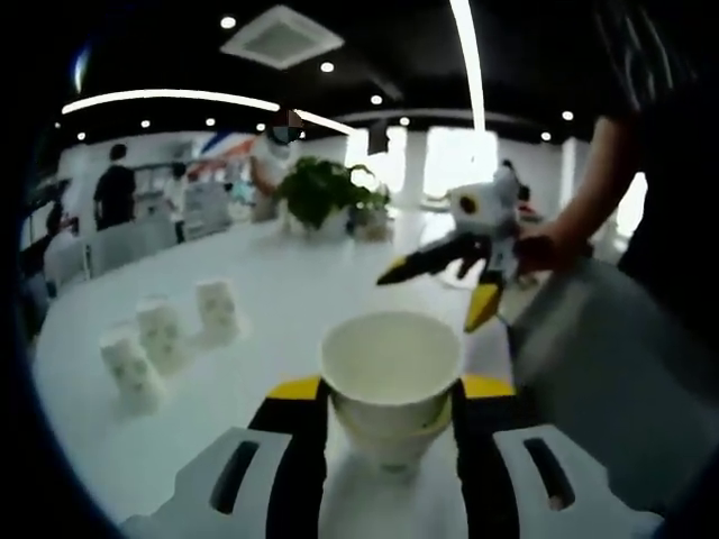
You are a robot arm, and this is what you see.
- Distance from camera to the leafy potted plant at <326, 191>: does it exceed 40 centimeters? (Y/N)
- Y
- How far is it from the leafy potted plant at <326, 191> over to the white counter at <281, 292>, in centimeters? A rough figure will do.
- Roughly 42 centimeters
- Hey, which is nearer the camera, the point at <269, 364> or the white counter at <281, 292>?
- The point at <269, 364>
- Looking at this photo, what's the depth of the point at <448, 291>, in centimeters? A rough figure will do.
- Roughly 48 centimeters
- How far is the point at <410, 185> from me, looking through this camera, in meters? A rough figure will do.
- Roughly 5.25 meters
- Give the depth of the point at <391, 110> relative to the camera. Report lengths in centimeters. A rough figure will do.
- Roughly 426 centimeters
